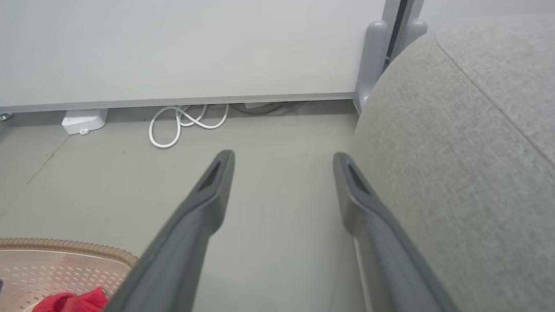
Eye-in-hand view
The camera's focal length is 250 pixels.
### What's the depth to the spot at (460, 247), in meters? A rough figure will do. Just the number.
0.12

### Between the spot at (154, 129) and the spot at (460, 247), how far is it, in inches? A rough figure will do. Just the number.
26

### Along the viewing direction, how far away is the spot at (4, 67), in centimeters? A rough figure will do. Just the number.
53

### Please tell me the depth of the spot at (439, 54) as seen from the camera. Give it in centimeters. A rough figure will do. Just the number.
19

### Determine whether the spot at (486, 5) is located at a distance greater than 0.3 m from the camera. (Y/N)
Y

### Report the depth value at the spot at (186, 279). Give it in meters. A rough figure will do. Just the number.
0.07

